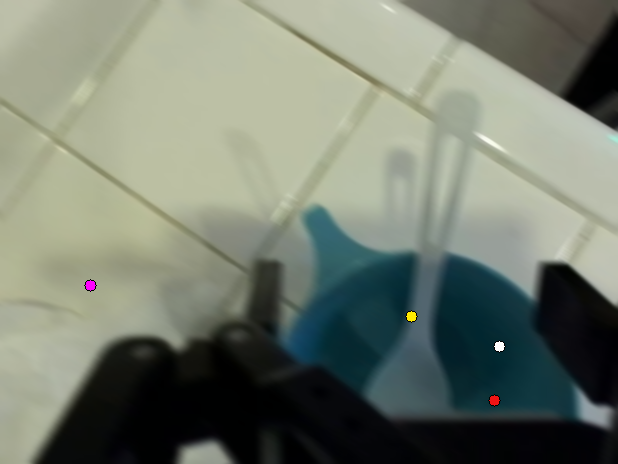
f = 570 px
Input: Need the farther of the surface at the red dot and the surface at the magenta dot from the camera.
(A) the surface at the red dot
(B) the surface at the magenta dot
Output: B
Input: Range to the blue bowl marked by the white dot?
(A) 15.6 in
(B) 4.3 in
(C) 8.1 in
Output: C
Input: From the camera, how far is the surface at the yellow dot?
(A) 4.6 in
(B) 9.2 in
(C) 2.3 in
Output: B
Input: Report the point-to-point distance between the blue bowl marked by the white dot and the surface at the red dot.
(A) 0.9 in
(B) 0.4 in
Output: A
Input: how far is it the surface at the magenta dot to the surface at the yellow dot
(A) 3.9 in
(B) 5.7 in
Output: B
